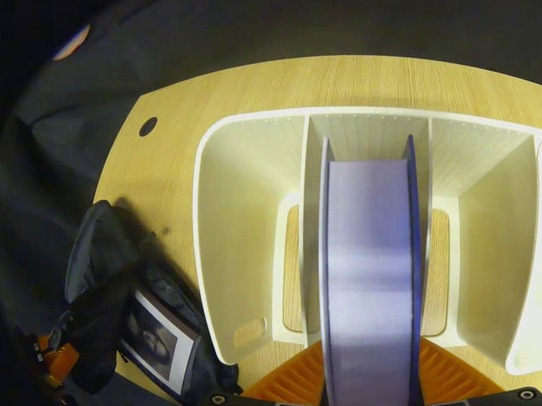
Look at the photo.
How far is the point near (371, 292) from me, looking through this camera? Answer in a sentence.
The camera is 0.081m from the point near (371, 292).
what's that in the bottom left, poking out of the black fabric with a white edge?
it looks like a dark picture or print with a white border.
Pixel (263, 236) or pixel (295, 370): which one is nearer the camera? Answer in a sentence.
Pixel (295, 370) is closer to the camera.
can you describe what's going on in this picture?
a gripper with orange fingers is at a cream divided holder on a light wooden table, with a thick white item with dark blue sides in the middle and a black bag off to the left.
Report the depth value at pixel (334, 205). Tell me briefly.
Roughly 0.095m from the viewpoint.
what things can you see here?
a wooden table, a cream divided holder, a thick white item with blue sides, orange gripper fingers, a black bag and a dark picture with a white border.
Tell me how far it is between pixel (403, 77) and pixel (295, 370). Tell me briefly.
About 0.459m.
